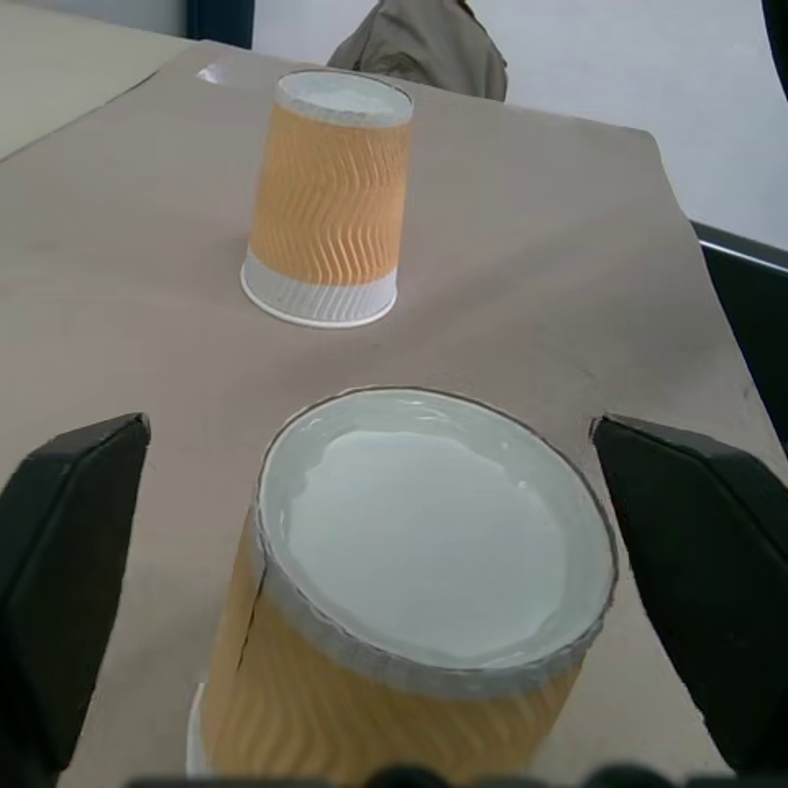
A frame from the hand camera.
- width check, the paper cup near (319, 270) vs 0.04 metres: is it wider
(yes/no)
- yes
